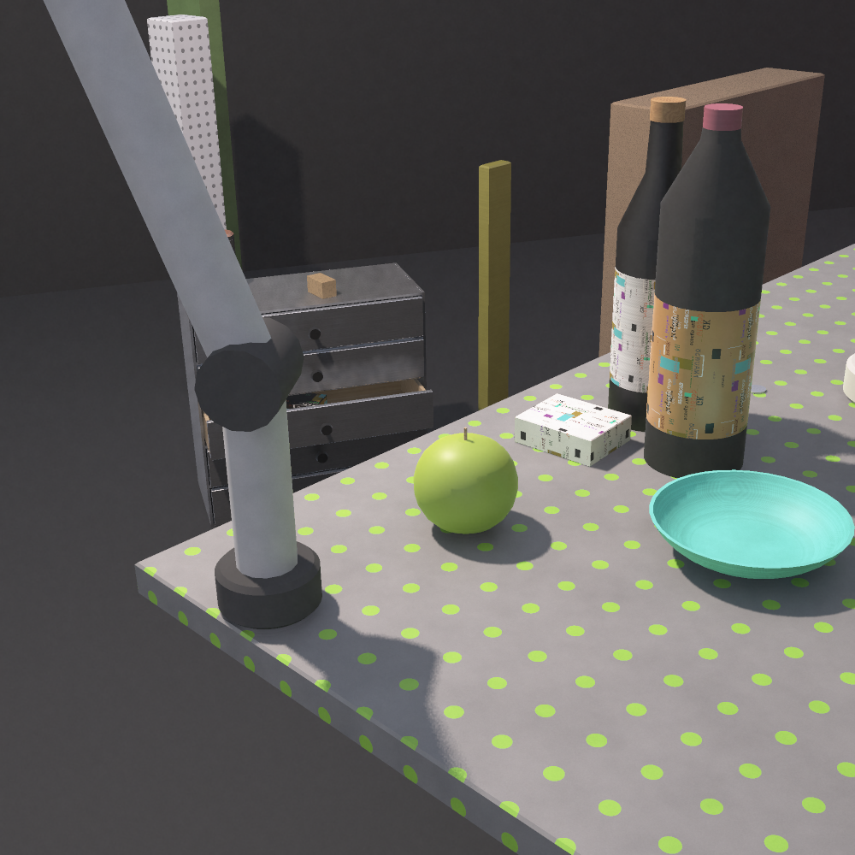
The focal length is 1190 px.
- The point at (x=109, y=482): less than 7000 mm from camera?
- yes
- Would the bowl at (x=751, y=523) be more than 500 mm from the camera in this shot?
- yes
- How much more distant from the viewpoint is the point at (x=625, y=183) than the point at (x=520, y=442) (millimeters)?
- 1276 mm
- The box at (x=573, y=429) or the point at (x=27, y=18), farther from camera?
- the point at (x=27, y=18)
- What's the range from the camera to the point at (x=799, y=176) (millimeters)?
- 2674 mm
